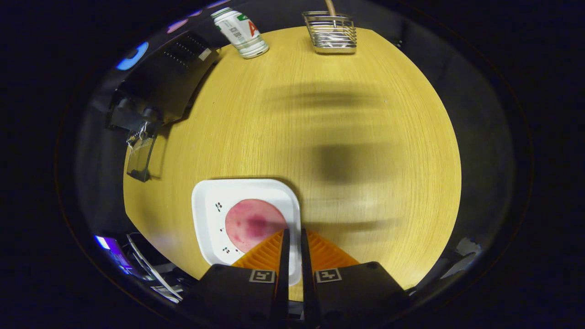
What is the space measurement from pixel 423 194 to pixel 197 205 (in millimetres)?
293

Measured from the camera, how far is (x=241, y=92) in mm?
198

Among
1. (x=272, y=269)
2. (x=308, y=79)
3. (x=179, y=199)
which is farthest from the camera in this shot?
(x=179, y=199)

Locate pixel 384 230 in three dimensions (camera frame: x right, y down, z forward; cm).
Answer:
(9.6, 7.5, 12.9)

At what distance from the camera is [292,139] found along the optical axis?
0.547 feet

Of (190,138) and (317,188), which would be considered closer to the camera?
(317,188)

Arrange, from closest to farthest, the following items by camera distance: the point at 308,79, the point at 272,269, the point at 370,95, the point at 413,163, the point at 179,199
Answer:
the point at 272,269 → the point at 413,163 → the point at 370,95 → the point at 308,79 → the point at 179,199

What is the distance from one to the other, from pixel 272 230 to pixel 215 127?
0.189m

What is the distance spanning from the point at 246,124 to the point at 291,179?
0.107m

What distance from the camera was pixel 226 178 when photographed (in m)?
0.186

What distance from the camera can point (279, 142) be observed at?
170 mm

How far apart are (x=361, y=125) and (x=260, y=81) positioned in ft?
0.560

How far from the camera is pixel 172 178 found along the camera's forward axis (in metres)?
0.222

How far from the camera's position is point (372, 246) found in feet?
0.426

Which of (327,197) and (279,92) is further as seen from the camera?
(279,92)

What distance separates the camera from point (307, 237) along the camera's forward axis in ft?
0.422

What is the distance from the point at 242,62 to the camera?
0.216 meters

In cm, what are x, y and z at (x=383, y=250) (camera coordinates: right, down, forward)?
(10.0, 10.5, 12.5)

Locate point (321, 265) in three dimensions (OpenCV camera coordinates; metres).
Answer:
(0.017, 0.072, 0.079)

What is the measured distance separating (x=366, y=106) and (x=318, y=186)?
123 mm

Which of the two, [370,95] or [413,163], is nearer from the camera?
[413,163]

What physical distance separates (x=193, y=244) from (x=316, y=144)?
290mm

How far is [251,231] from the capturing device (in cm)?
16.3
